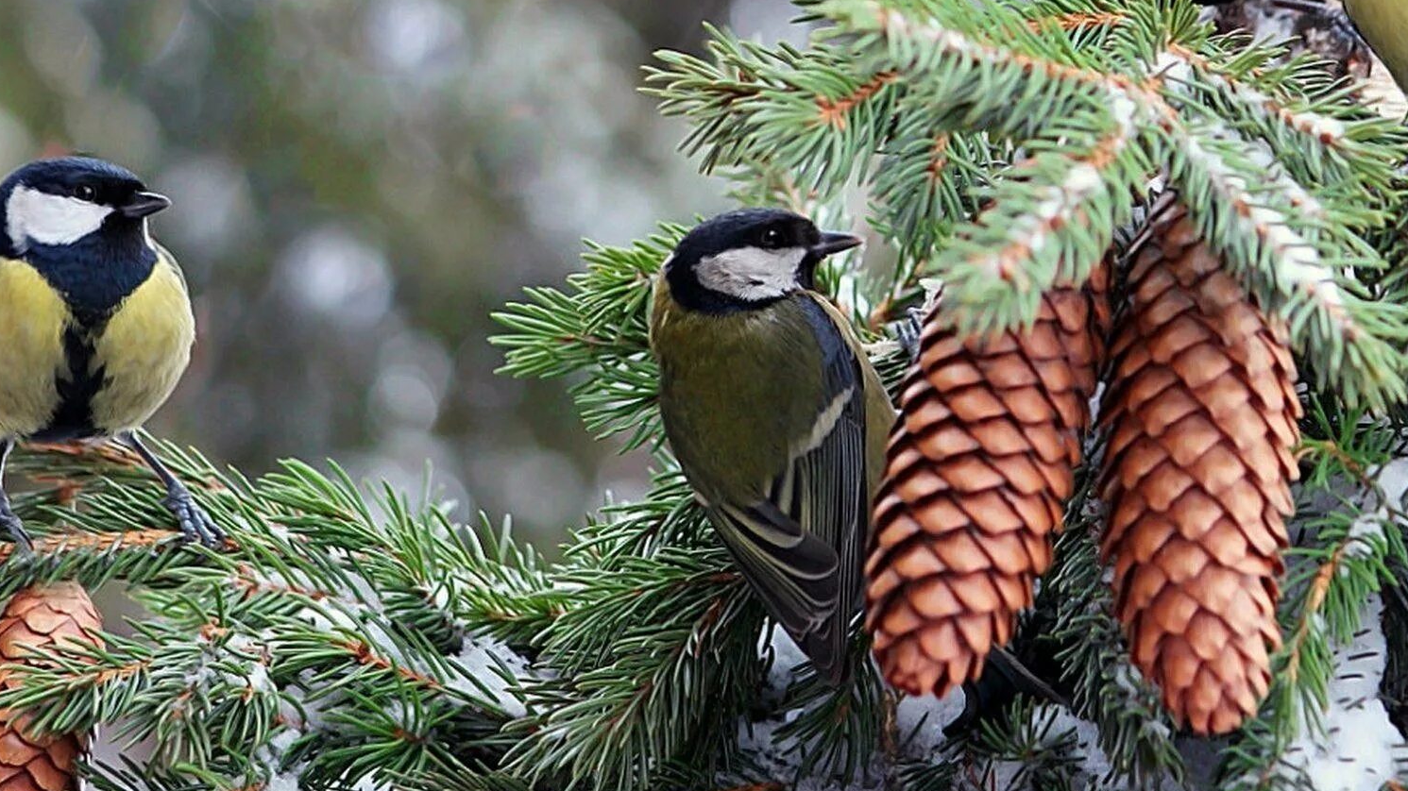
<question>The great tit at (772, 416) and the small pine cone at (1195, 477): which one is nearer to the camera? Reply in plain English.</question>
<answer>The small pine cone is the nearer one.</answer>
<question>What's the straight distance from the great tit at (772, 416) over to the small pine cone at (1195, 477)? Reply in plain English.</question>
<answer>roughly 19.3 centimetres</answer>
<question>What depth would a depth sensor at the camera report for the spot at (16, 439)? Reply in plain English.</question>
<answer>I'd say 67.5 centimetres.</answer>
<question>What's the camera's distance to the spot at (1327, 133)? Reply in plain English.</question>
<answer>50.4 centimetres.</answer>
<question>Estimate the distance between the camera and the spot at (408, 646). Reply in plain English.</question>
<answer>It's roughly 58.5 centimetres from the lens.</answer>
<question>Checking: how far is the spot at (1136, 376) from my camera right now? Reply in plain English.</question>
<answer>50.0 centimetres.</answer>
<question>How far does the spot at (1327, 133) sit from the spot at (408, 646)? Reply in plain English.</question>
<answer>About 23.3 centimetres, straight-line.</answer>
